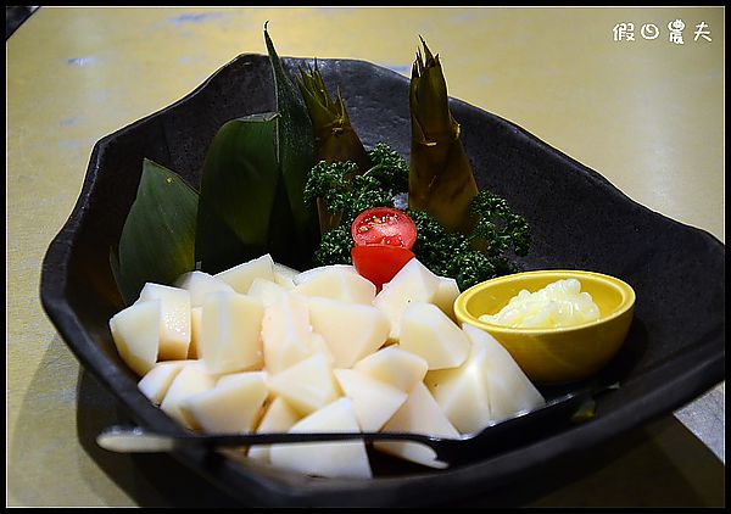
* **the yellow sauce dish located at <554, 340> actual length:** 70 millimeters
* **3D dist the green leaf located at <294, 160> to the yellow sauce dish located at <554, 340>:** 169 millimeters
